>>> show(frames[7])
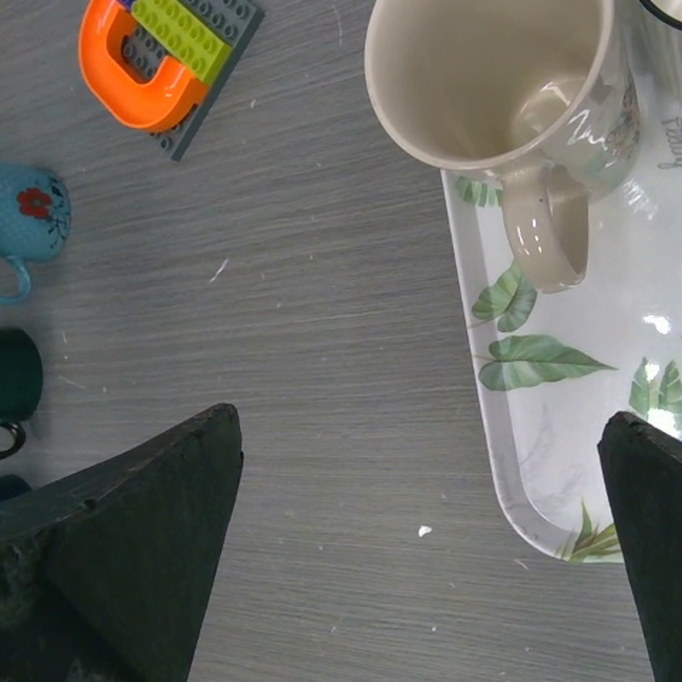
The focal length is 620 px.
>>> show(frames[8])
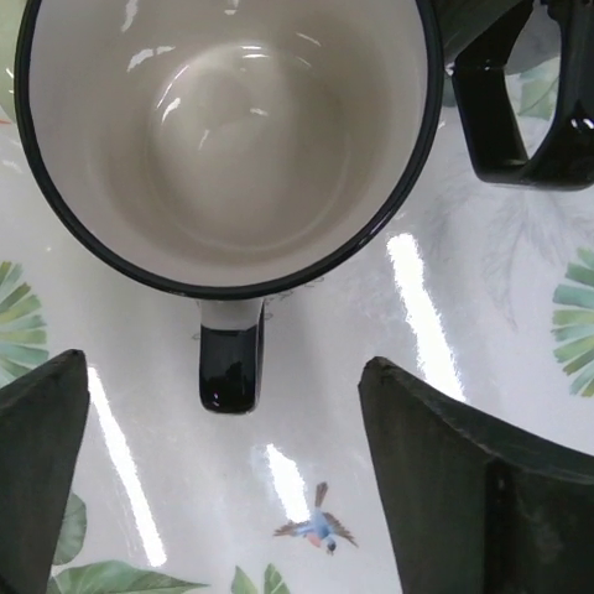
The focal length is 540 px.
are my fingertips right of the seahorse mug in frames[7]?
No
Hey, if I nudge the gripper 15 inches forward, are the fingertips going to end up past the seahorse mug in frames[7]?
Yes
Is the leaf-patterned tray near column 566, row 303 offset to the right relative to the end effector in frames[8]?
Yes
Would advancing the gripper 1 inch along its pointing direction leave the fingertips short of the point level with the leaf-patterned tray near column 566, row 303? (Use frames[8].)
Yes
